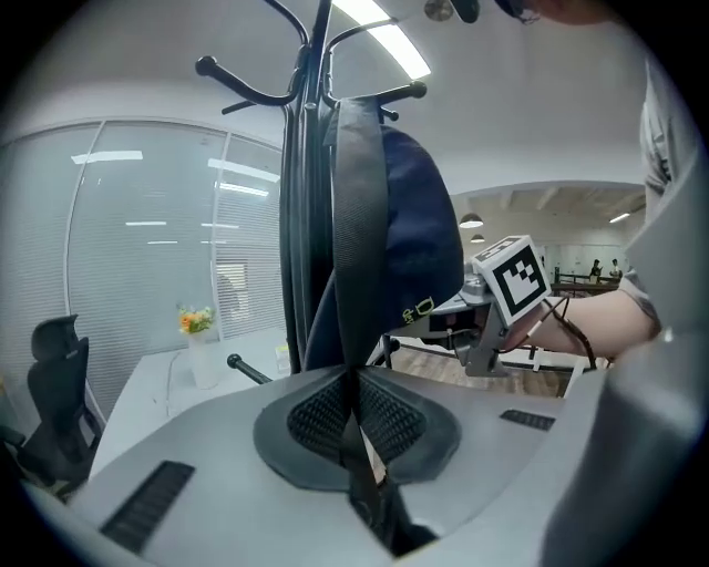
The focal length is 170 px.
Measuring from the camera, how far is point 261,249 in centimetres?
119.4

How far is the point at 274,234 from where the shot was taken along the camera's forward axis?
1262 millimetres

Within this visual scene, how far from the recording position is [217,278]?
0.96 metres

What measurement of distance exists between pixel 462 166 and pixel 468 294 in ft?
7.92

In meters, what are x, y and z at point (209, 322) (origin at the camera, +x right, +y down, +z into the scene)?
(-0.562, 0.153, 0.534)

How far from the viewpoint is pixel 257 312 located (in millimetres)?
1187

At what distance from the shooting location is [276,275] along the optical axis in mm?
1296

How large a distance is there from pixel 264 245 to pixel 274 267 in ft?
0.64

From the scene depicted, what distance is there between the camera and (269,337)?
3.670 feet

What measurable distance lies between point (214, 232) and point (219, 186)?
13.42 inches

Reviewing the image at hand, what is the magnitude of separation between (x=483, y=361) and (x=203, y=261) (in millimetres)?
1375

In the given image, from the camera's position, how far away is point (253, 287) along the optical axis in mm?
1157

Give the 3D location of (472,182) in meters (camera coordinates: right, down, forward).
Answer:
(1.435, -1.223, 1.562)

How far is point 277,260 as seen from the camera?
4.253 feet

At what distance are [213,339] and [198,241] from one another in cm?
67.2

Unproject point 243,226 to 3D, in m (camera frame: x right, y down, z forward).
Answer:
(-0.807, -0.427, 1.072)

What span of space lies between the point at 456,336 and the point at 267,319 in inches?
53.52

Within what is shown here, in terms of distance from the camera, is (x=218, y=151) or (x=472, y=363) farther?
(x=218, y=151)

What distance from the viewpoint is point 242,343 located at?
0.98m

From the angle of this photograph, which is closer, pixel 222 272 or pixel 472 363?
pixel 472 363
